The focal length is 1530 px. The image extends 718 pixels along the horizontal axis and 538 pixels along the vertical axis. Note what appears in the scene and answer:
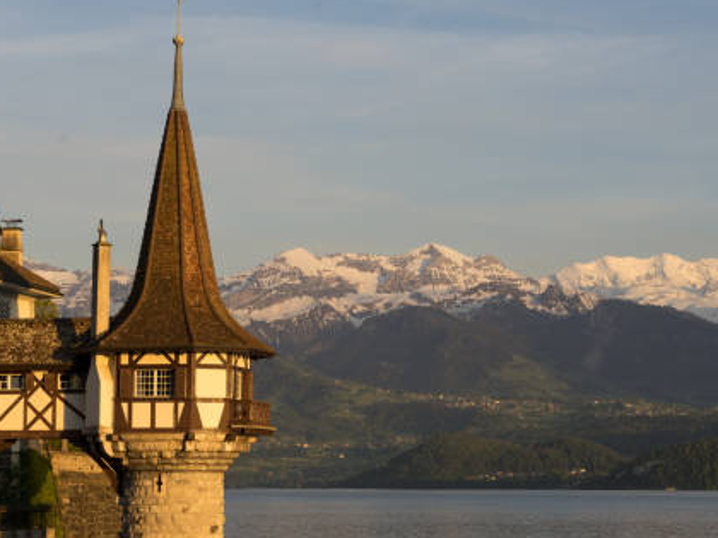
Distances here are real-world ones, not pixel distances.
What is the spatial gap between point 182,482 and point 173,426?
2690 millimetres

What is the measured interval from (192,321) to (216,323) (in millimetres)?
1212

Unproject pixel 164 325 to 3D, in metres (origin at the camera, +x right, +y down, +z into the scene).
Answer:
(-9.07, 2.64, 71.50)

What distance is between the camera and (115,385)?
71.0m

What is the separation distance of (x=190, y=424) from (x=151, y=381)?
114 inches

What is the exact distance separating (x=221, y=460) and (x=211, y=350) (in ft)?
17.1

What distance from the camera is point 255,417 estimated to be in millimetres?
73400

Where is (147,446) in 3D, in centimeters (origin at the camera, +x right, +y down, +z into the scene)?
(-967, 814, 6999)

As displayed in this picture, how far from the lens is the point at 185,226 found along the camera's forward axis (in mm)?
74805

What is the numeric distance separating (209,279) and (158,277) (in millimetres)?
2722

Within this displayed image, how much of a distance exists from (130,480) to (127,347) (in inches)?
250

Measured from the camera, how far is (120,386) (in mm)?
70767

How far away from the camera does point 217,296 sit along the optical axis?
7515 centimetres

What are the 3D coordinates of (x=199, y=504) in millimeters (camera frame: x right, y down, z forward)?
(-7393, 10909, 70657)

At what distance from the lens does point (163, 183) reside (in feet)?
248

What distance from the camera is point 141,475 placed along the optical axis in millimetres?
70723

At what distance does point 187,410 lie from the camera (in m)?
70.3

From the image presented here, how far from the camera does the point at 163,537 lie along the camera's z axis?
70195 millimetres
